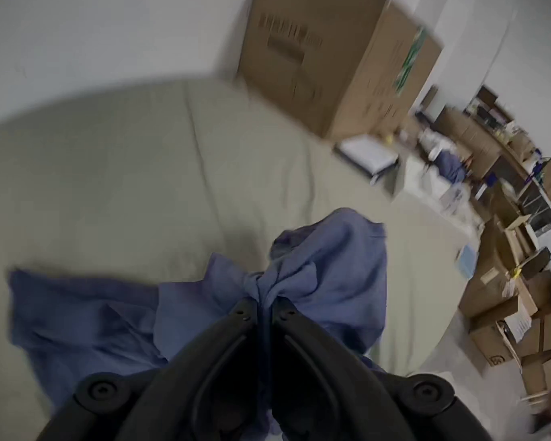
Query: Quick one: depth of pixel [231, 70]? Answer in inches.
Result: Close to 34.6 in.
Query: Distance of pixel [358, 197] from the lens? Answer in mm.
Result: I'd estimate 536 mm.
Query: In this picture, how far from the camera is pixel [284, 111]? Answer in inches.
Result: Approximately 28.4 in.
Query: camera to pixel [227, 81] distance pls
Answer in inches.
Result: Roughly 30.5 in.
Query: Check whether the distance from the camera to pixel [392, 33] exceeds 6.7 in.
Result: Yes.
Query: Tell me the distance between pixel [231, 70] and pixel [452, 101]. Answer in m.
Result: It's about 2.586 m.
